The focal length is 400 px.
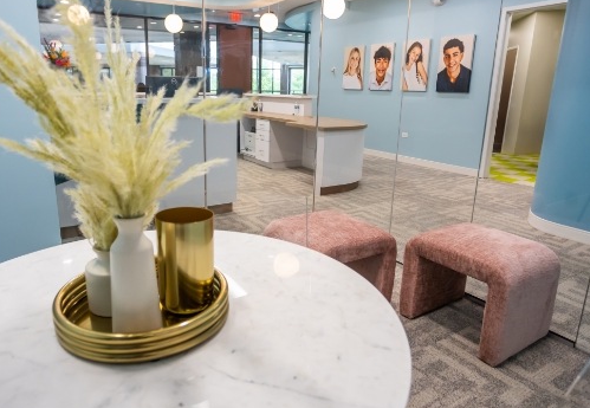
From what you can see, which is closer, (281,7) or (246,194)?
(246,194)

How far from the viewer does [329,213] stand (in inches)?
91.2

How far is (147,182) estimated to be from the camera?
27.0 inches

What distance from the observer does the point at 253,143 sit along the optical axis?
6496 mm

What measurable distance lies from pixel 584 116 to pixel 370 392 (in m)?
3.69

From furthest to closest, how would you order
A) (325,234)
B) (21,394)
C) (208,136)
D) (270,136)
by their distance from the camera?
(270,136)
(208,136)
(325,234)
(21,394)

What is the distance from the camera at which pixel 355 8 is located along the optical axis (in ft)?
19.2

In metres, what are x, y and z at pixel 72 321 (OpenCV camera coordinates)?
(-0.46, 0.24, 0.81)

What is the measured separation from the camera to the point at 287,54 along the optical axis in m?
10.6

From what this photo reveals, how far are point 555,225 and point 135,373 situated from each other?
13.1ft

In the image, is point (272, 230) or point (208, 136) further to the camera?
point (208, 136)

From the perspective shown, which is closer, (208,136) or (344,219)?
(344,219)

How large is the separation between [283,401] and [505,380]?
5.24 feet

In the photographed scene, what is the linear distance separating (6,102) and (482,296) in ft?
9.76

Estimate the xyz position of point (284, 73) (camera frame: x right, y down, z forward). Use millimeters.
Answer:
(-315, -3549, 10704)

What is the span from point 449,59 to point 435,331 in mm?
4203

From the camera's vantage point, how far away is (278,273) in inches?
42.6

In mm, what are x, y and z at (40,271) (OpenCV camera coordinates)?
(-690, 182, 1039)

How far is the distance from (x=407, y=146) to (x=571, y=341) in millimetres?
3893

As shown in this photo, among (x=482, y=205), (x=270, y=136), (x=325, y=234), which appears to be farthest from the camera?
(x=270, y=136)

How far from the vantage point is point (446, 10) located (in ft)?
18.1

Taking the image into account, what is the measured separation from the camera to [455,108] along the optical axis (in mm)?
5536

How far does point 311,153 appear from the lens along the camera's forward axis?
19.6 feet
